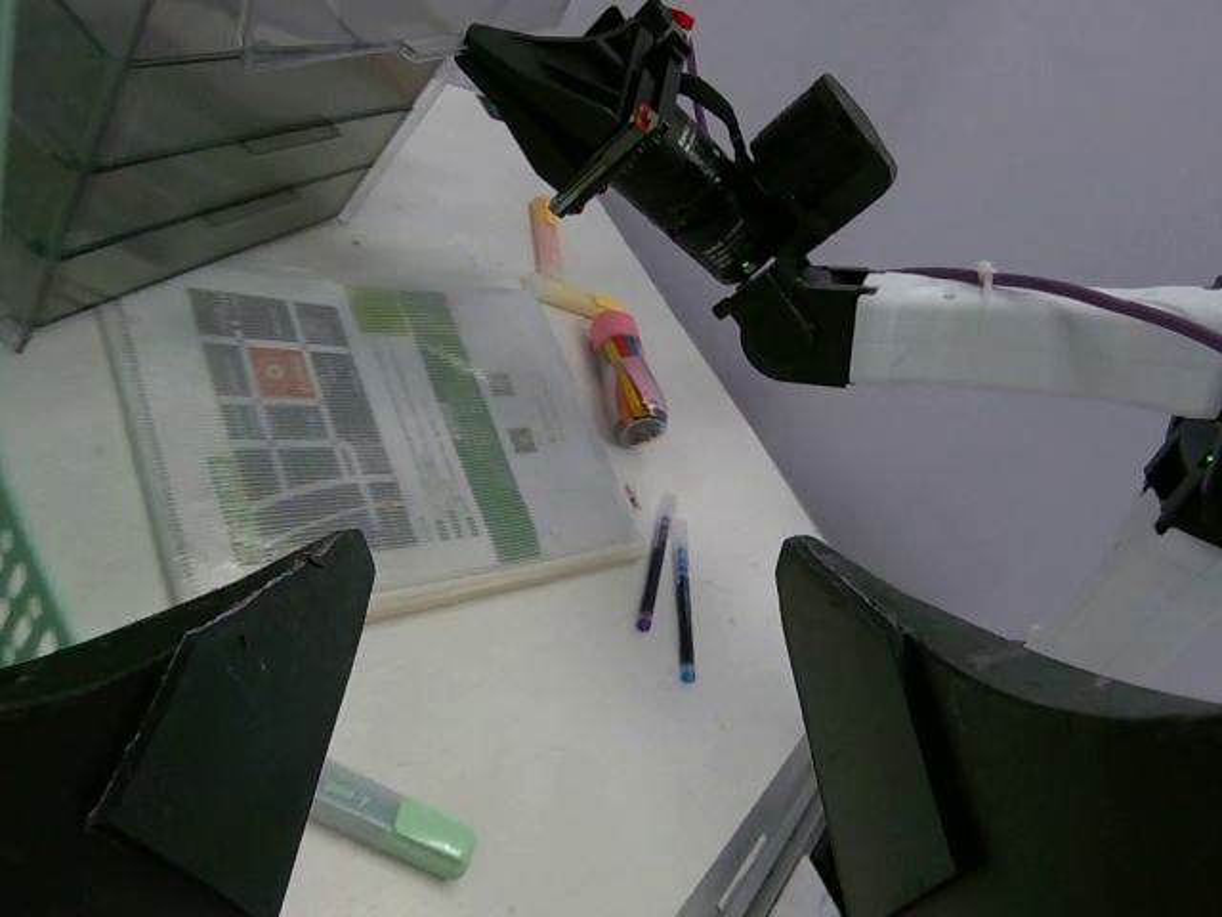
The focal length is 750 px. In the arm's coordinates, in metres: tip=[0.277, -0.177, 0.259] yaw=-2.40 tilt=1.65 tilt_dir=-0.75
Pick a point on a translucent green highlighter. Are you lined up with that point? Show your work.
Translucent green highlighter: pixel (358, 807)
Where the gripper would land if it went straight down: (171, 855)
Error right in the picture ~ 0.065 m
Error up in the picture ~ 0.033 m
Picture right, in the arm's axes = (cos(yaw), sin(yaw)) = (cos(-2.40), sin(-2.40)) = (-0.737, -0.675)
Picture up, in the arm's axes = (-sin(yaw), cos(yaw)) = (0.675, -0.737)
Move = error right * picture right + error up * picture up = 0.065 * (-0.737, -0.675) + 0.033 * (0.675, -0.737) = (-0.026, -0.068) m
New position = tip + move = (0.277, -0.177) + (-0.026, -0.068) = (0.251, -0.245) m
Length of the move = sqrt((-0.026)**2 + (-0.068)**2) = 0.073 m
Lined up (within 0.02 m)? 0.073 >= 0.02, so no
